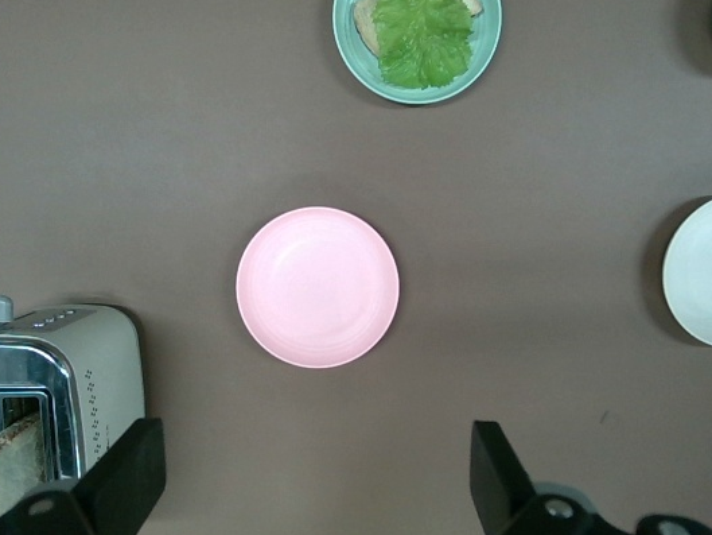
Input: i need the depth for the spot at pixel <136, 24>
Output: I'd estimate 614 mm.
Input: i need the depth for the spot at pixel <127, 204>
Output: I'd estimate 642 mm.
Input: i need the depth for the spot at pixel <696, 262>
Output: I'd estimate 650 mm.
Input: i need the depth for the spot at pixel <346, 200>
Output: I'd estimate 649 mm.
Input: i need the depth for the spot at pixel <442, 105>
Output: I'd estimate 637 mm.
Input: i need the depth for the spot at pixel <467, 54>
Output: I'd estimate 614 mm.
